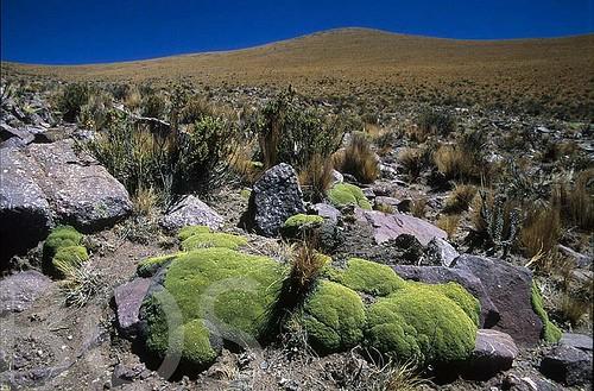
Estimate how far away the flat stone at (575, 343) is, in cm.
288.9
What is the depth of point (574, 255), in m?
4.189
